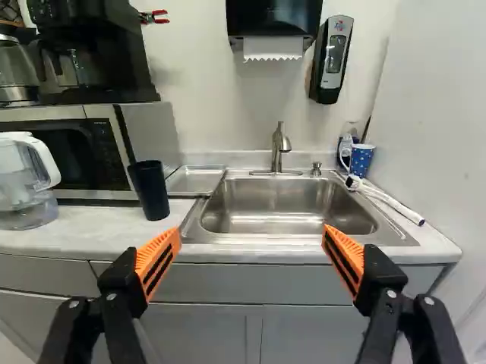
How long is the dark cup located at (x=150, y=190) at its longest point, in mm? 174 millimeters
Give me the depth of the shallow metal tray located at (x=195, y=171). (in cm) 86.3 centimeters
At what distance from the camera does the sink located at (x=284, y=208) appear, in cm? 82.8 centimeters
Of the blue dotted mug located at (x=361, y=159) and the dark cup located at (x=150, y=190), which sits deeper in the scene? The blue dotted mug
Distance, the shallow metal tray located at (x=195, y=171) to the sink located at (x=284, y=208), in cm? 45.9 centimeters
